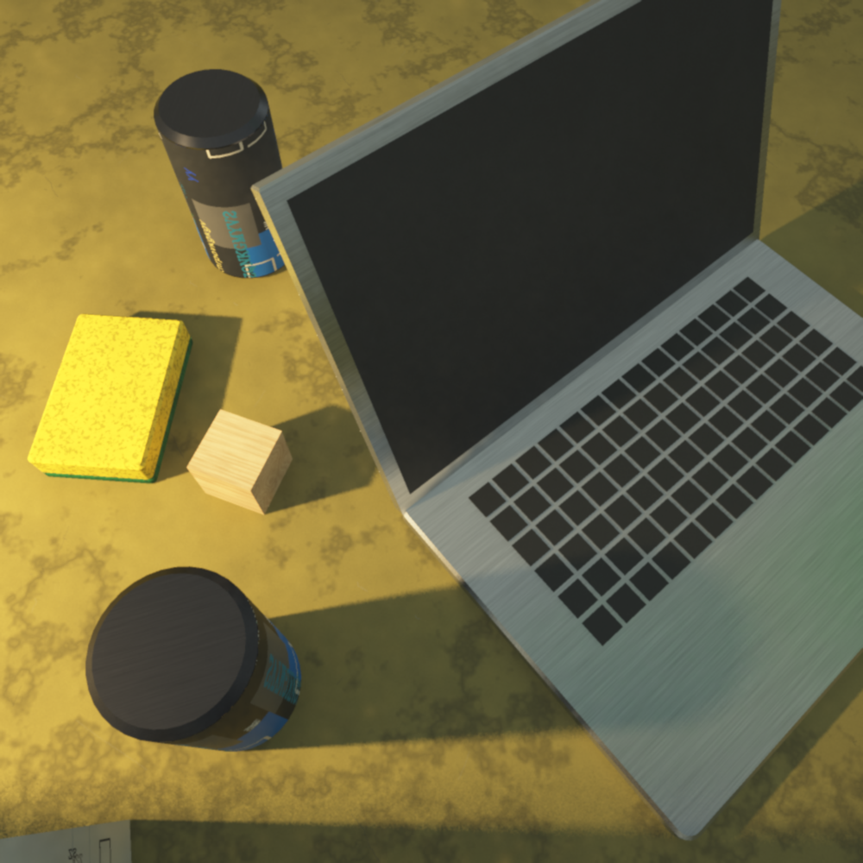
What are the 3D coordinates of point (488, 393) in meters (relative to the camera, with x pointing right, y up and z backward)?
(0.033, 0.022, -0.406)

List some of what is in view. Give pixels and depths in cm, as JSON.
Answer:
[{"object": "laptop", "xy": [605, 379], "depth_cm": 45.3}, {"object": "block", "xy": [241, 462], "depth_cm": 39.2}]

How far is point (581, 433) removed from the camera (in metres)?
0.434

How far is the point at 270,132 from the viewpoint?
415mm

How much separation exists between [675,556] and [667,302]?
178 mm

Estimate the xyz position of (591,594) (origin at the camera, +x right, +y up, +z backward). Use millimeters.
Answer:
(90, -91, -389)

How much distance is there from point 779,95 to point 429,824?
0.623m

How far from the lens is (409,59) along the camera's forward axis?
608mm

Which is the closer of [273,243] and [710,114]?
[710,114]

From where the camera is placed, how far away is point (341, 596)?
39.9 centimetres

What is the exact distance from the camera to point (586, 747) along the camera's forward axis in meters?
0.366

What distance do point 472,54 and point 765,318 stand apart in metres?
0.347

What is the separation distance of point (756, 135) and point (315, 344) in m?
0.318

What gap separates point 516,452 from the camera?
0.428 meters

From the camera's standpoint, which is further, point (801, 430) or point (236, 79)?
point (801, 430)

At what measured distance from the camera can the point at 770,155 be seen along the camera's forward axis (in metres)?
0.564

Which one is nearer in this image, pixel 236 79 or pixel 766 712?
pixel 766 712

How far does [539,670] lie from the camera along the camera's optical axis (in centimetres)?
37.2
